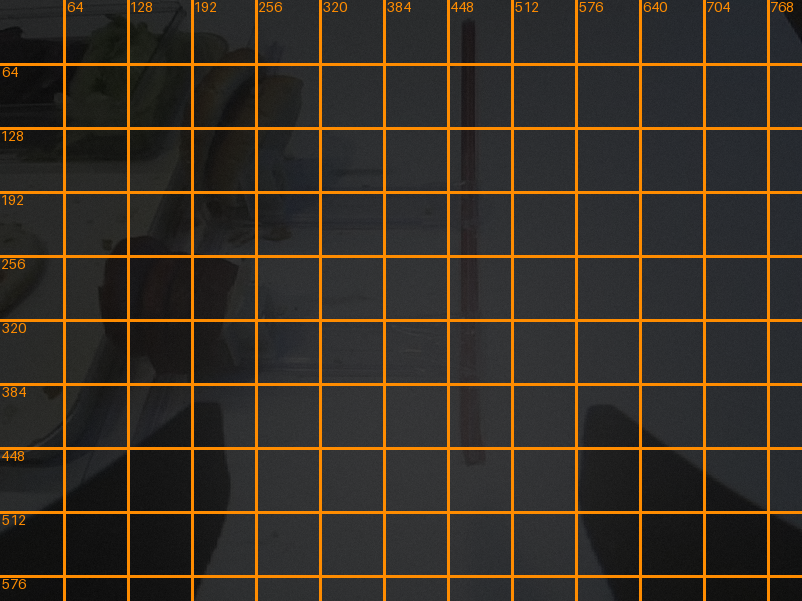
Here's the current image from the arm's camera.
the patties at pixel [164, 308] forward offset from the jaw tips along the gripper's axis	5.9 inches
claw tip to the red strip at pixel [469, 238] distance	9.7 inches
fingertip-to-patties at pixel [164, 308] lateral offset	left: 4.1 inches
